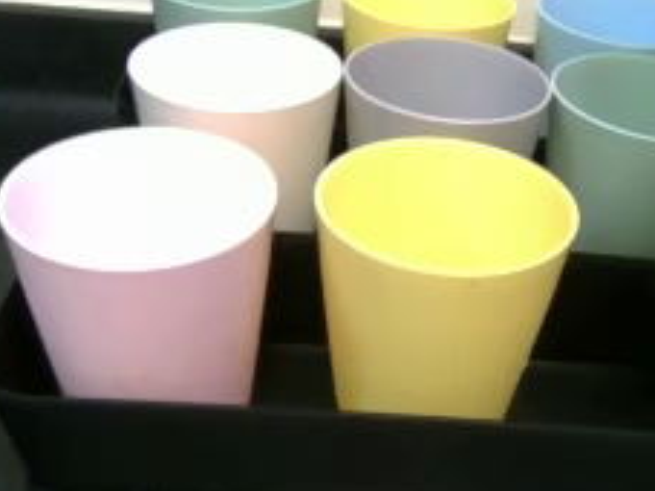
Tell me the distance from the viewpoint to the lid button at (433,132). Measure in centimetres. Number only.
Not in the image
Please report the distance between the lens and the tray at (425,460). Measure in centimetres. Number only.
26.9
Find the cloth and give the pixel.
Can't see any cloth
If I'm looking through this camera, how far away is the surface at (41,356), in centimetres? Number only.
30.6
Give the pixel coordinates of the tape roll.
Not in the image
